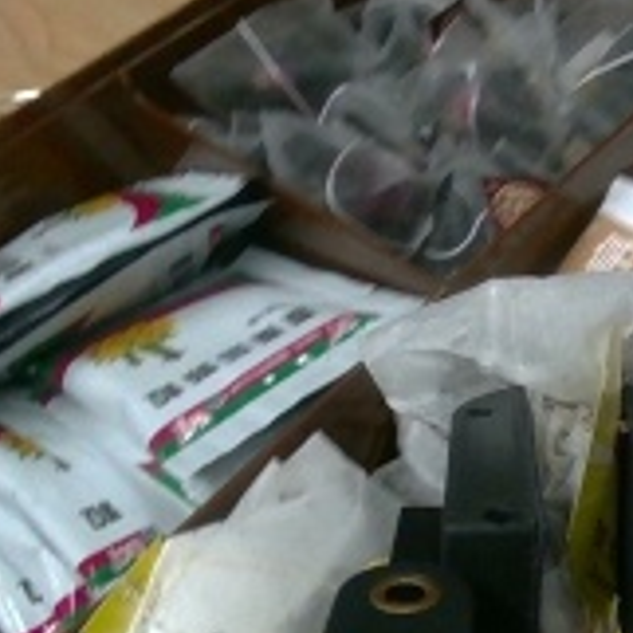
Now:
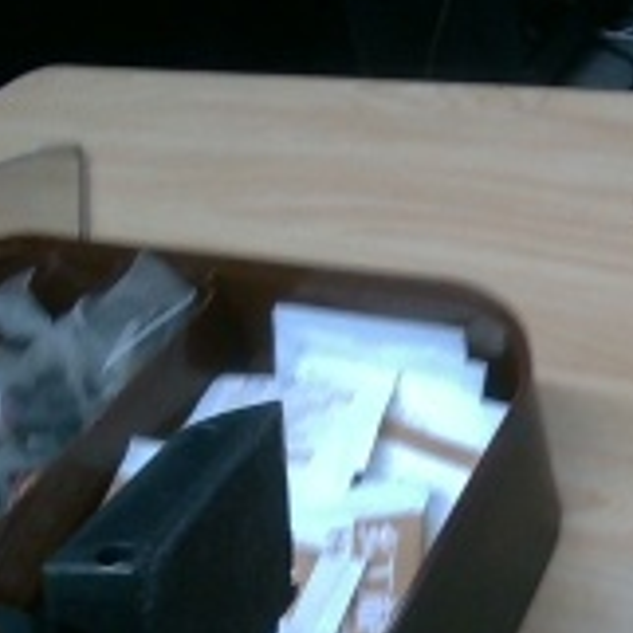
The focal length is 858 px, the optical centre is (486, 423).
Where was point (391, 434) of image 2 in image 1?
out of view
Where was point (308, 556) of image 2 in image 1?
out of view
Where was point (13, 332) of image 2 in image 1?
[473, 7]
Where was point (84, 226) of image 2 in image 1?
out of view
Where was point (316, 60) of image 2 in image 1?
out of view
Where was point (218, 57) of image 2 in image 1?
out of view
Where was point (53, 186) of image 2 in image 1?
out of view
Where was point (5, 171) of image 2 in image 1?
out of view
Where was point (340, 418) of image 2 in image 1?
out of view
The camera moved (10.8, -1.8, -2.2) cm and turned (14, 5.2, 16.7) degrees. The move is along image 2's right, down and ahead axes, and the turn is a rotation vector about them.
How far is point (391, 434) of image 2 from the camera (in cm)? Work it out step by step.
Match in image 1: out of view, so can't triangulate
Estimated depth ≈ 25.0 cm
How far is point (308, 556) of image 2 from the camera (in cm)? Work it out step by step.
Match in image 1: out of view, so can't triangulate
Estimated depth ≈ 21.9 cm
